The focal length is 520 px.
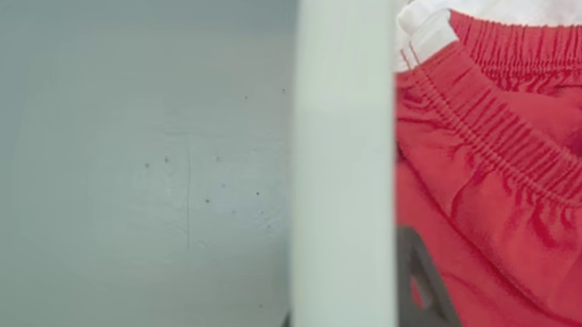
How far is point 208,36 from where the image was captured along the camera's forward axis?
224 mm

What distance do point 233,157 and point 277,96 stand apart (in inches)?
1.23

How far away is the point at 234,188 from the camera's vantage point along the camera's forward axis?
0.217 metres

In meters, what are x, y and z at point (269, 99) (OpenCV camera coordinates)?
(-0.008, -0.026, 0.221)

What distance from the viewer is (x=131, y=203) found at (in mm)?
217

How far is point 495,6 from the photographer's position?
6.72 inches

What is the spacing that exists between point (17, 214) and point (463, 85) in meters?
0.176

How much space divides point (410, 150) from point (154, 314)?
0.417 ft

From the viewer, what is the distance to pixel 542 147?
0.131 meters

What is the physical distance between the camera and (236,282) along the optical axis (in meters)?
0.213

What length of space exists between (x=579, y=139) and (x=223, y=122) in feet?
0.442

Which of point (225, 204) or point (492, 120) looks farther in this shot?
point (225, 204)

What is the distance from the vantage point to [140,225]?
216 millimetres

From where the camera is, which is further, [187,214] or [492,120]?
[187,214]

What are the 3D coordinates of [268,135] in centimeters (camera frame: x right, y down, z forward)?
(-0.9, -1.1, 21.9)

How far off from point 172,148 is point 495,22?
13.1 cm

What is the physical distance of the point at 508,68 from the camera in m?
0.156

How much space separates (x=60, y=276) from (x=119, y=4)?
11.0cm

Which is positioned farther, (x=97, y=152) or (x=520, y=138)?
(x=97, y=152)

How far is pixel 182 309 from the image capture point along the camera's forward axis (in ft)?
0.693

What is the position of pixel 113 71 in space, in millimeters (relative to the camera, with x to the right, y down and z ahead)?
(-69, -36, 224)
